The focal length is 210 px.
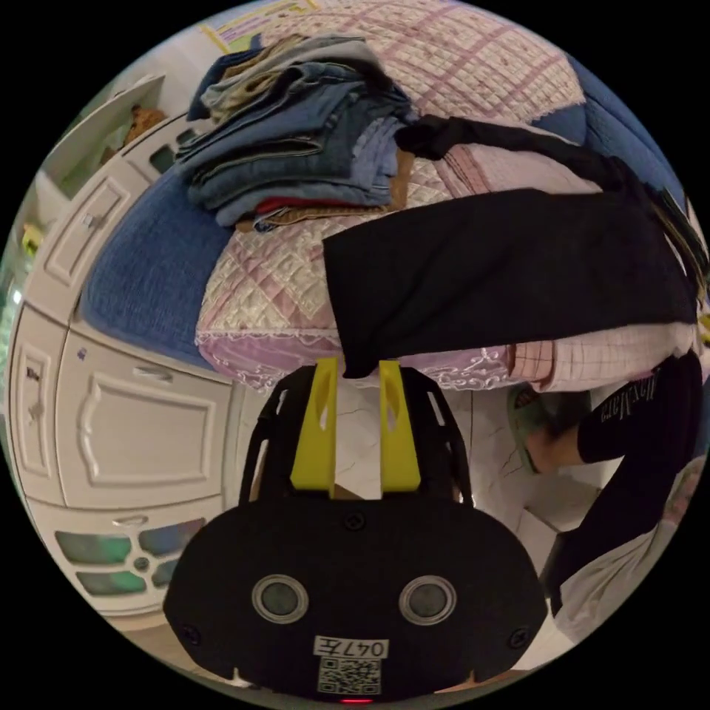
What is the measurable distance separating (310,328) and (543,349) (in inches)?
10.57

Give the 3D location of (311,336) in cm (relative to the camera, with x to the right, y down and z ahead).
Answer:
(-5.8, -3.1, 25.0)

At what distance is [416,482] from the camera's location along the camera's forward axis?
0.06 meters

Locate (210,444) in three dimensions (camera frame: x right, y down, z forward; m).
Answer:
(-0.663, 0.370, 0.747)

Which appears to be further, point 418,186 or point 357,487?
point 357,487

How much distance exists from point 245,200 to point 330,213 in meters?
0.15

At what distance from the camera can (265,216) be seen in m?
0.30

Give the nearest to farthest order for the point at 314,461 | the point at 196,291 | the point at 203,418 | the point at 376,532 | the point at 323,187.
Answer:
the point at 376,532
the point at 314,461
the point at 323,187
the point at 196,291
the point at 203,418

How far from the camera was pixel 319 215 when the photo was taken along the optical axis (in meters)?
0.28

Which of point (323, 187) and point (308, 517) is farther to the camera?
point (323, 187)

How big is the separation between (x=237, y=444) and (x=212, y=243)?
0.93 meters

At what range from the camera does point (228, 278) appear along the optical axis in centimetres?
30.2

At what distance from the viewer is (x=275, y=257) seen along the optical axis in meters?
0.28

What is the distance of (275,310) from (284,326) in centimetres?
3.0

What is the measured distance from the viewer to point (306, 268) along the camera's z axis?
0.26 metres

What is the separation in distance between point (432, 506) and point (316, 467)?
1.57 inches

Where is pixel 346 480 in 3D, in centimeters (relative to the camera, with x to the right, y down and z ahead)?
(-5.1, 48.6, 77.5)

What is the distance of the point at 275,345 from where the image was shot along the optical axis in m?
0.27

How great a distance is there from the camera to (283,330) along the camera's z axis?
25.8 cm

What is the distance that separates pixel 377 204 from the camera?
0.26 meters

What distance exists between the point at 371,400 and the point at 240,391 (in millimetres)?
644

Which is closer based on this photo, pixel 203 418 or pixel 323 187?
pixel 323 187

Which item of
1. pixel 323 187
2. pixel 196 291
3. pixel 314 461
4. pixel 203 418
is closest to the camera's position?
pixel 314 461
